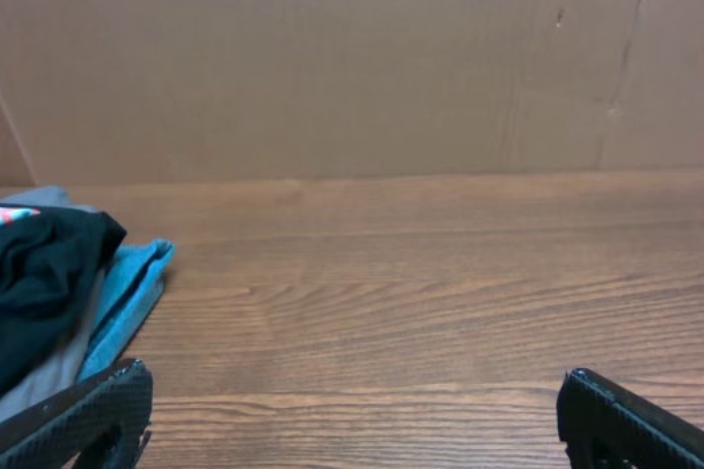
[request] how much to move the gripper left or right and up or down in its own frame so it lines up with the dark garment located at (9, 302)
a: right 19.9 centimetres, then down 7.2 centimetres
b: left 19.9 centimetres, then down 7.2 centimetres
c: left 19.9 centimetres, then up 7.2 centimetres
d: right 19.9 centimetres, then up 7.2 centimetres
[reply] b
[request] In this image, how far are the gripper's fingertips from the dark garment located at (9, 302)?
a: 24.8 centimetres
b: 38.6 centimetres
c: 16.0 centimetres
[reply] a
